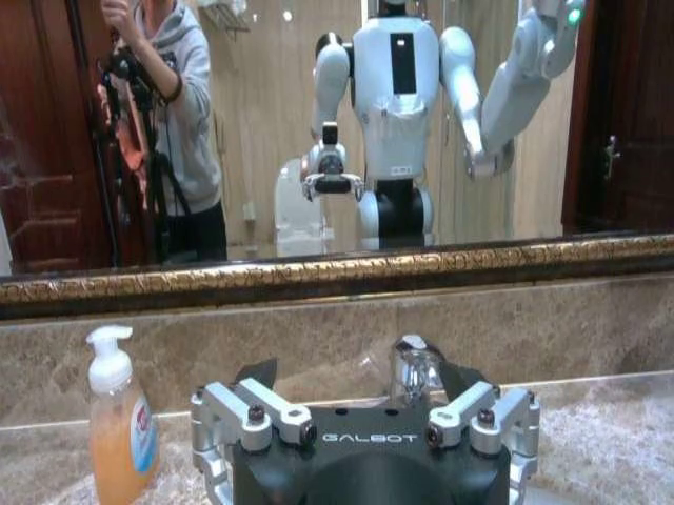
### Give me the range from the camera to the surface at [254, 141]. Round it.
188 cm

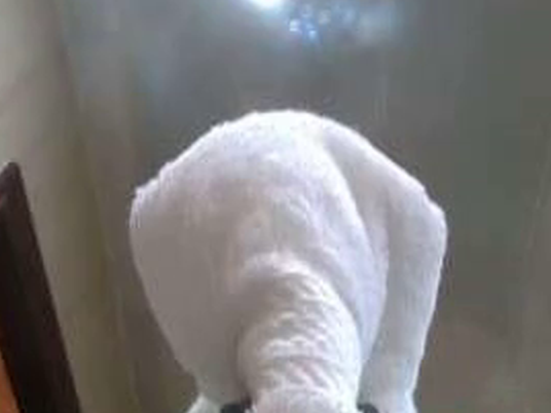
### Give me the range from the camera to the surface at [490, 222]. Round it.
118 cm

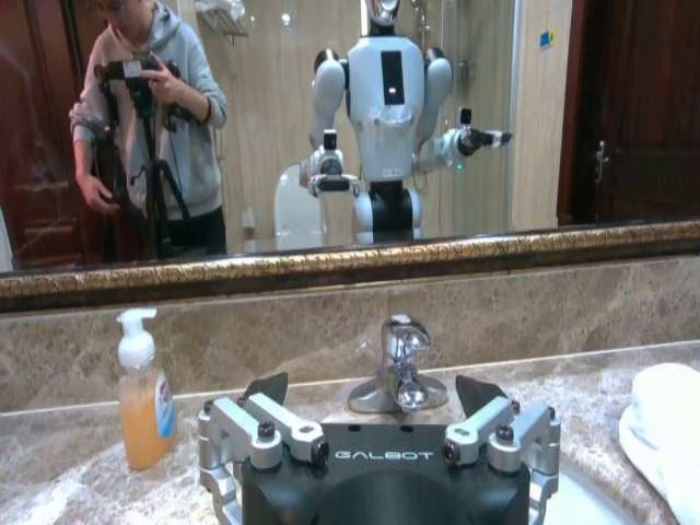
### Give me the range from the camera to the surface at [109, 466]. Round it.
40 cm

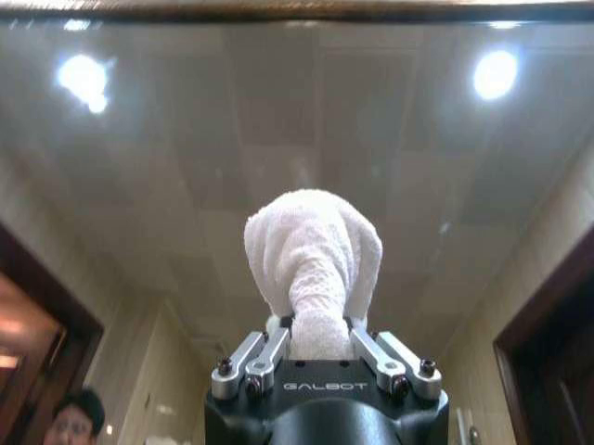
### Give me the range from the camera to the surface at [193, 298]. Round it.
190 cm

